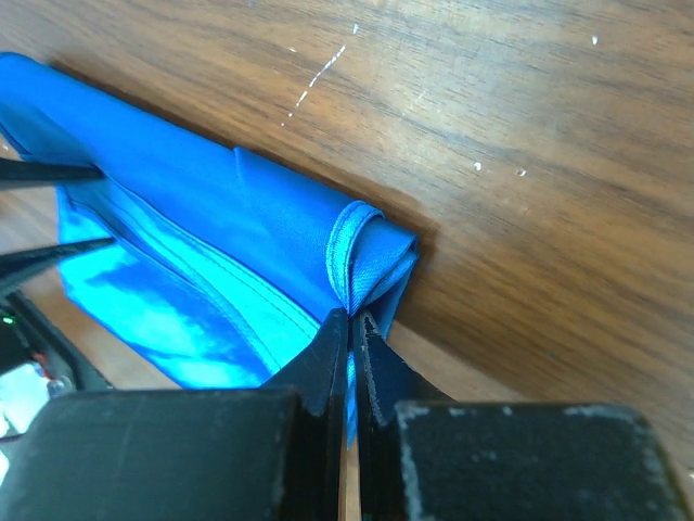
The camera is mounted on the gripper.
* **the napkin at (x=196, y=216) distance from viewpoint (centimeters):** 20
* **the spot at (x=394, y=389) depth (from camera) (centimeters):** 8
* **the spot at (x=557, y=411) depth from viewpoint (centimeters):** 3
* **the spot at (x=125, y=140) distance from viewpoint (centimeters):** 20
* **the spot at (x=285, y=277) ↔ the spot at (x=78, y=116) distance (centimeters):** 14
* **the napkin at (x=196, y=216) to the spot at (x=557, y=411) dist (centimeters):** 19
